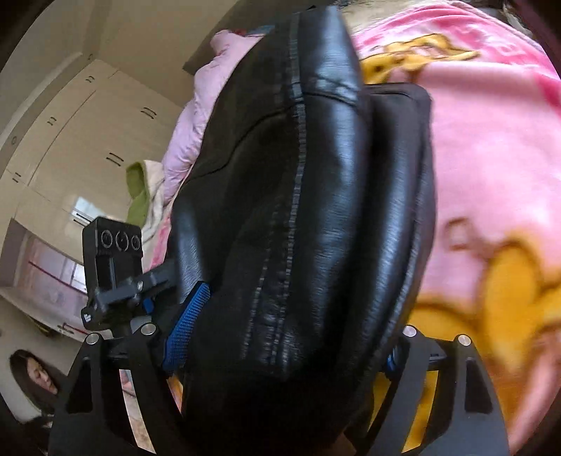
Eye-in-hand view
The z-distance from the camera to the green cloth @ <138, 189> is 974 millimeters.
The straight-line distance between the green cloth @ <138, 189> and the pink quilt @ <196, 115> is 503 millimeters.
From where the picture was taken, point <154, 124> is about 2197 millimeters away.
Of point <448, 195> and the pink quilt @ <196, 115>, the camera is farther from the pink quilt @ <196, 115>.
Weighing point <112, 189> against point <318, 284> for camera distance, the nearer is point <318, 284>.
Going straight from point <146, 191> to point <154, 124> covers 2011 millimeters.
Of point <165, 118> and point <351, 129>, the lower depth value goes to point <351, 129>.
